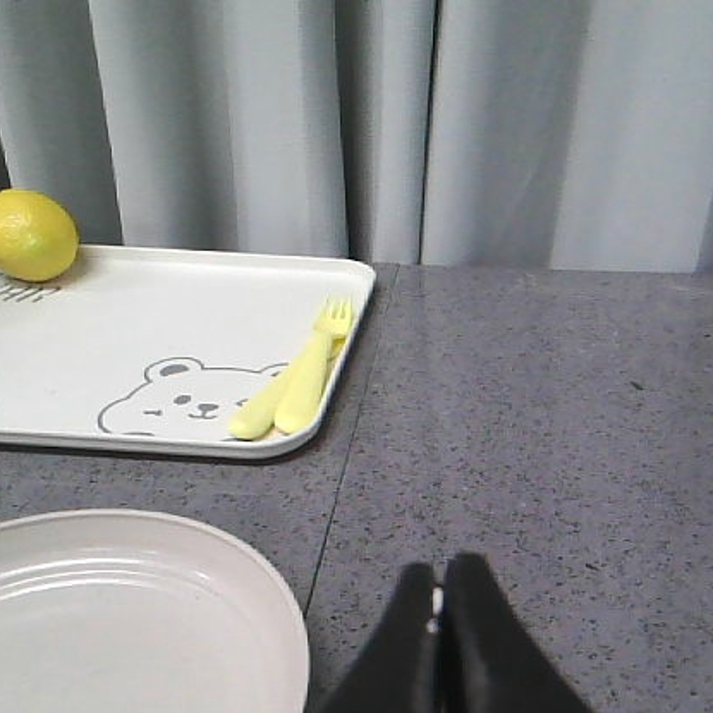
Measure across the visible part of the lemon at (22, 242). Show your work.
True size ≈ 6.3 cm
Opposite edges: (7, 273), (45, 197)
Apparent size = √((45 - 7)² + (273 - 197)²) = 85 px
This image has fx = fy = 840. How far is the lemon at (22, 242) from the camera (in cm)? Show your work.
Distance = focal length × true size / apparent size = 840 × 6.3 / 85 = 62.3 cm
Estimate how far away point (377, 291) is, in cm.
65.5
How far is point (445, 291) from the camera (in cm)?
65.8
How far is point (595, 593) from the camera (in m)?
0.37
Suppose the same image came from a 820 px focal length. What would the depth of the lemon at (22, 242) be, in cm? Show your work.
Distance = focal length × true size / apparent size = 820 × 6.3 / 85 = 60.8 cm
